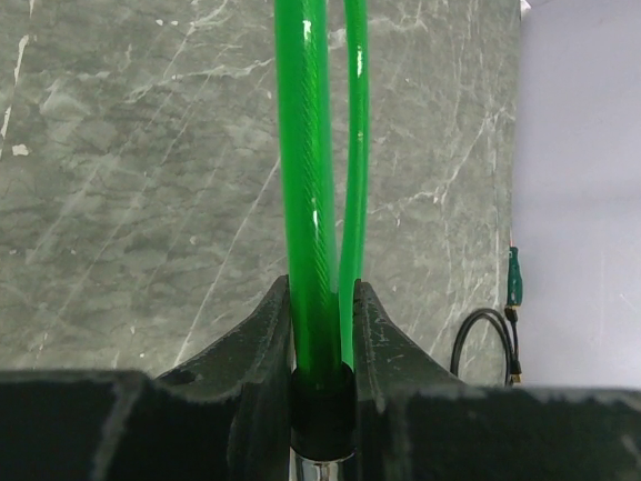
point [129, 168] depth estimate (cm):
30
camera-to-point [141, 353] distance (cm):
31
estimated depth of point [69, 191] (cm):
28
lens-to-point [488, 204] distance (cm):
62
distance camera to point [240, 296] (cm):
36
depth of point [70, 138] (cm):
28
